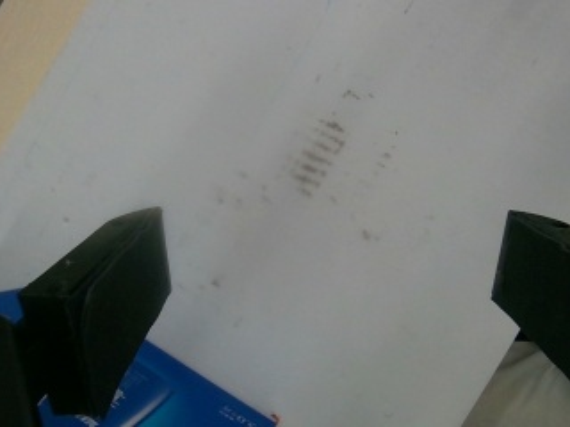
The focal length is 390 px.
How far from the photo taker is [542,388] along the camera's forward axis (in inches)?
18.46

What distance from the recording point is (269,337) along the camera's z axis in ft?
1.16

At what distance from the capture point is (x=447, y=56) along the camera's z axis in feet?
1.15

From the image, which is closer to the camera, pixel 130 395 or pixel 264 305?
pixel 130 395

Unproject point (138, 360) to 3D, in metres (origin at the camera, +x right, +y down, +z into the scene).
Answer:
(-0.125, 0.125, 0.330)

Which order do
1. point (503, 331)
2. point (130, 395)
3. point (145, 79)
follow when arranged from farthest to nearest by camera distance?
point (145, 79), point (503, 331), point (130, 395)

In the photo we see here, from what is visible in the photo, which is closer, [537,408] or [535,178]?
[535,178]

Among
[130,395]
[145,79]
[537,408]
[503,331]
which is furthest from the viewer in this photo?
[537,408]

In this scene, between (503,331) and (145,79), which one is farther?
(145,79)

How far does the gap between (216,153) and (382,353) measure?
0.780 ft

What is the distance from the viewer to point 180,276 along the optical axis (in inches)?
14.21

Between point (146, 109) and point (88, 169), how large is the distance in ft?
0.26

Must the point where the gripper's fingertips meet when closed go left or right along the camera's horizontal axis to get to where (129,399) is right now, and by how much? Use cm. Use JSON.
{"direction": "left", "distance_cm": 12.6}

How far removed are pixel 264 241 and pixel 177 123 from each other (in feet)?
0.45

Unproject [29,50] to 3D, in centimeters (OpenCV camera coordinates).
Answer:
(-24.7, -15.8, 37.5)

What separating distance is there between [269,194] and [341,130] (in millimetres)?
88

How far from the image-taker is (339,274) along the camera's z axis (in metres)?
0.35

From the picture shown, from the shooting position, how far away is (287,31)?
1.181 feet

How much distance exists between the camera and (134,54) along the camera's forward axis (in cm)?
36.9

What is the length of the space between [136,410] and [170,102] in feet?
0.86

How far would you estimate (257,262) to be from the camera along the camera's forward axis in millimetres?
357

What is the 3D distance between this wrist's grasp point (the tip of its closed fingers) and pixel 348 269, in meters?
0.25

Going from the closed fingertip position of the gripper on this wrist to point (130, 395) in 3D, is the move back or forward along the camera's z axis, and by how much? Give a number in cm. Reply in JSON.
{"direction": "forward", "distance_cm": 17.4}

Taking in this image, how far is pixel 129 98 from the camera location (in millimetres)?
368

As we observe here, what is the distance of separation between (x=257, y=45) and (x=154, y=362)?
30.2cm

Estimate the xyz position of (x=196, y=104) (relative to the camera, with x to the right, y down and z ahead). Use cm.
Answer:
(-8.3, -10.3, 36.4)

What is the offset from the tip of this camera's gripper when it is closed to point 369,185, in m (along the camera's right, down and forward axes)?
(0.065, -0.033, 0.239)
